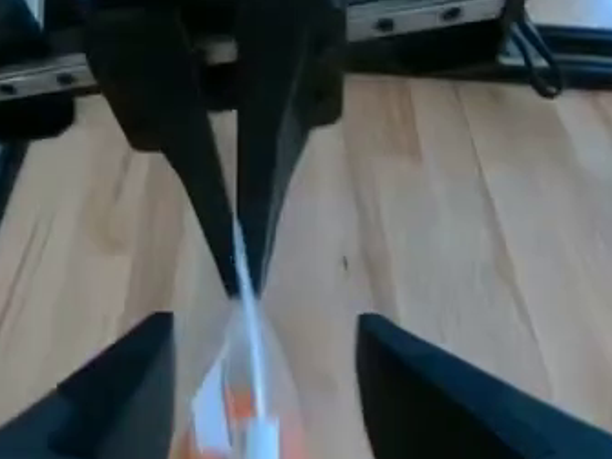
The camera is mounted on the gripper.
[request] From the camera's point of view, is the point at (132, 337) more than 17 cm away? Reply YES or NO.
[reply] NO
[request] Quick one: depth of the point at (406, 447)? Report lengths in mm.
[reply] 87 mm
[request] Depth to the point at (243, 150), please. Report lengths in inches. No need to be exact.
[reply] 6 in
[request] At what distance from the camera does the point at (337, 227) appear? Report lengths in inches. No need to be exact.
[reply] 17 in
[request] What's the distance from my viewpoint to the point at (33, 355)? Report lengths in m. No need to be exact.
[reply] 0.33 m
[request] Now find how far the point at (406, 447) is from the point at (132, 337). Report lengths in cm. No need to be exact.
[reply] 4 cm
